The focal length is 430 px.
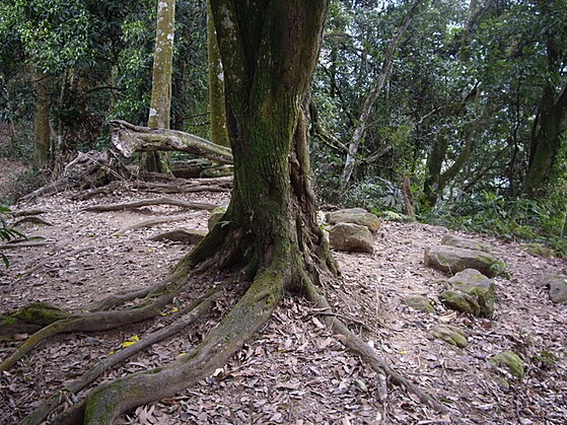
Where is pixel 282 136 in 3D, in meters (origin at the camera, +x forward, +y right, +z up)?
(3.39, -0.01, 0.60)

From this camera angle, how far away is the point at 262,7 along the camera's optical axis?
333 centimetres

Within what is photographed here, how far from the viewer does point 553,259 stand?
6450 millimetres

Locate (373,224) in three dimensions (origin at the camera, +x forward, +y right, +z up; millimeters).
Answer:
(6291, 1327, -176)

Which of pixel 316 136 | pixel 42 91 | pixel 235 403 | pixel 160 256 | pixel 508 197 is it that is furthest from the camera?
pixel 42 91

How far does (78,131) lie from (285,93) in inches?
395

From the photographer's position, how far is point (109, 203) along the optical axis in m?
7.30

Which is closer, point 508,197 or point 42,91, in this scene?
point 508,197

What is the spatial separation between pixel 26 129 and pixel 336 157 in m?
14.9

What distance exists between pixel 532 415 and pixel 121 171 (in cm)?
739

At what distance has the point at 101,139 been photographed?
11.3 meters

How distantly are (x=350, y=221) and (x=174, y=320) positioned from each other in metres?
3.42

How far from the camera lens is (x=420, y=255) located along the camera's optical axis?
5.83 m

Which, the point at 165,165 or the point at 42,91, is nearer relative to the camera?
the point at 165,165

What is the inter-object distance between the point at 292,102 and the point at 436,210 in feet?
21.6

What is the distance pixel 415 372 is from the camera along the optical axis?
10.8ft

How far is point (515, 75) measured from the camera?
888 cm

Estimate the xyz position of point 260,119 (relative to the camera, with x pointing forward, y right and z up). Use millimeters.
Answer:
(3324, -180, 725)

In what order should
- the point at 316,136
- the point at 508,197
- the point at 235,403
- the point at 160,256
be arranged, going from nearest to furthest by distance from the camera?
the point at 235,403 → the point at 160,256 → the point at 316,136 → the point at 508,197

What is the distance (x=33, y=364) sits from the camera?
120 inches

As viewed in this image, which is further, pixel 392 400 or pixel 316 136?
pixel 316 136

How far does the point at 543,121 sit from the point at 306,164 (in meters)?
8.11

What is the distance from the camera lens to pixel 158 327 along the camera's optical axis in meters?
3.40
